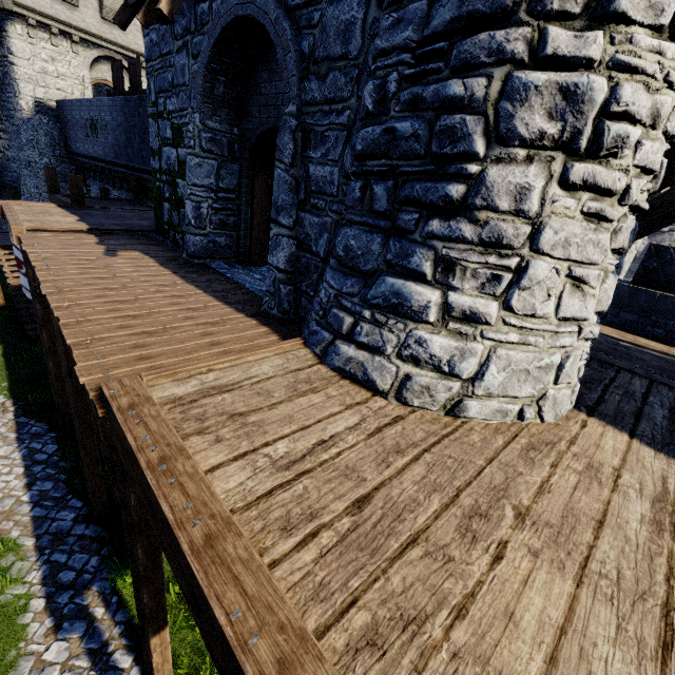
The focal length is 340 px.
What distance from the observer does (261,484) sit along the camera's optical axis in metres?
2.37

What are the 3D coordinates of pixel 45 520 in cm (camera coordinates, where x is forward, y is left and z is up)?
(775, 670, -420)

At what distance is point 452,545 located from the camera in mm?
2172

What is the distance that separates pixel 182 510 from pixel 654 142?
4.48 m

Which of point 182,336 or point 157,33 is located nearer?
point 182,336

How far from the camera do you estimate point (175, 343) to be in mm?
4281

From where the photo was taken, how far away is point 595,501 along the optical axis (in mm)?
2723

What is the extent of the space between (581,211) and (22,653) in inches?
401

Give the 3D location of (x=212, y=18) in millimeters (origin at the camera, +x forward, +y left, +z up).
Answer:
(5742, 2126, 5428)

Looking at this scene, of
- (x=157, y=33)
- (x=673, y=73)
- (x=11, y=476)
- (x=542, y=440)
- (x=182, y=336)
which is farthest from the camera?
(x=11, y=476)

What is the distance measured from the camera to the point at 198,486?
223cm

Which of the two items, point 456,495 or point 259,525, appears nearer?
point 259,525

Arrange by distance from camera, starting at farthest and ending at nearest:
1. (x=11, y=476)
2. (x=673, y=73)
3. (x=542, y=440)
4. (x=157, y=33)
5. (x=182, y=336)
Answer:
(x=11, y=476) > (x=157, y=33) > (x=182, y=336) > (x=542, y=440) > (x=673, y=73)

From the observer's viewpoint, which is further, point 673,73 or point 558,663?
point 673,73

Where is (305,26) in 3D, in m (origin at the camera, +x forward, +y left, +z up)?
(4.30, 0.41, 3.95)

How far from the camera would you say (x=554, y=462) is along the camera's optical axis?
310 cm

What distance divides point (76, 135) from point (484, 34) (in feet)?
78.5

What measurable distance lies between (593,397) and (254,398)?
14.1 feet

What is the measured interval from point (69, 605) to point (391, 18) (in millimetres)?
10421

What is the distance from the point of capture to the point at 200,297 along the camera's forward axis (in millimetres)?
5848

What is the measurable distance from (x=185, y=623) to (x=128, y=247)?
26.3 feet

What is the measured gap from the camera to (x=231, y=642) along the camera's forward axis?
1.53m

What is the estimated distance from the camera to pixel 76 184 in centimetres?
1105
